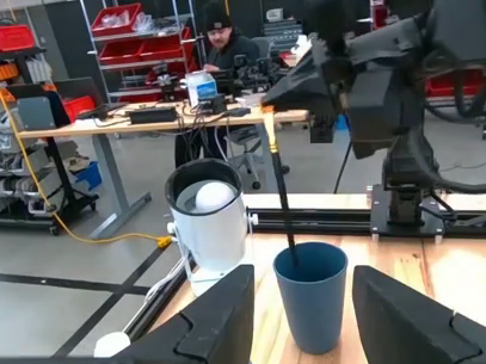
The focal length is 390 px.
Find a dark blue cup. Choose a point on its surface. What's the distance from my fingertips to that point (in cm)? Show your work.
Where the fingertips would meet: at (306, 285), depth ≈ 11.0 cm
Dark blue cup: at (324, 282), depth ≈ 40.5 cm
Ahead = object depth - fingertip depth = 40.5 - 11.0 = 29.5 cm
Right of the fingertips ≈ 4.6 cm
Down from the fingertips ≈ 4.8 cm
Straight-line distance = √(ahead² + right² + down²) = √(29.5² + 4.6² + 4.8²) = 30.2 cm
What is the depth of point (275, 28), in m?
4.166
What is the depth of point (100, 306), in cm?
198.2
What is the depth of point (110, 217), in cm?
287.7
